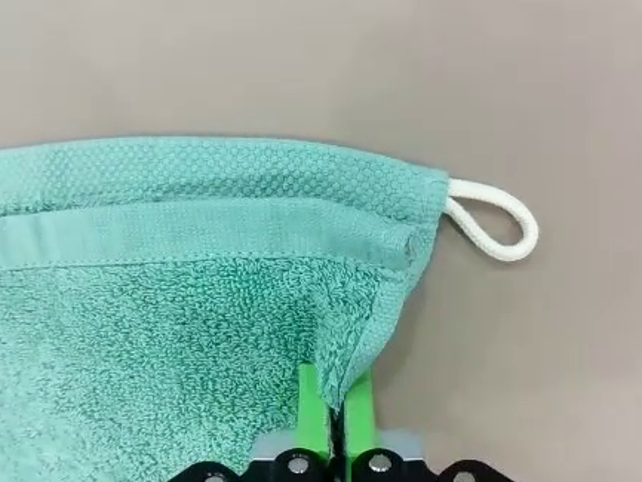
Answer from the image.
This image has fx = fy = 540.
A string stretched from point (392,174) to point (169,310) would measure 7 cm.
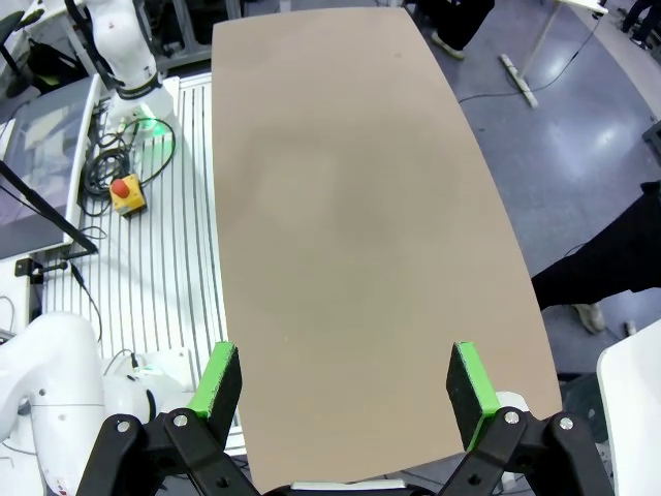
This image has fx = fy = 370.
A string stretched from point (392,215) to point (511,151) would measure 159 cm.
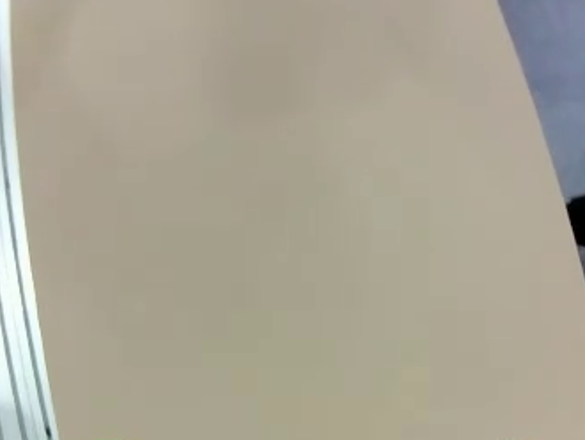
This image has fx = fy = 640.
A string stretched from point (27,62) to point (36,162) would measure 12 cm.
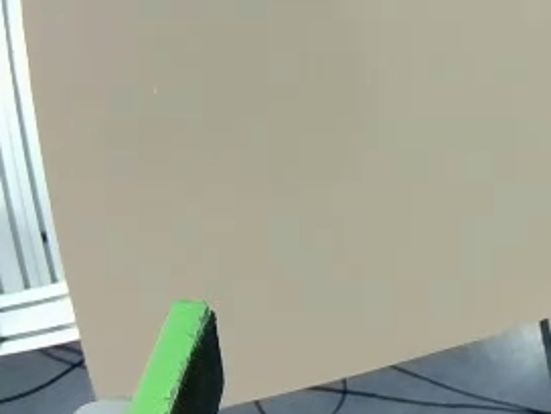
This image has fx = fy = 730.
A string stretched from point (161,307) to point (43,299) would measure 19 cm.
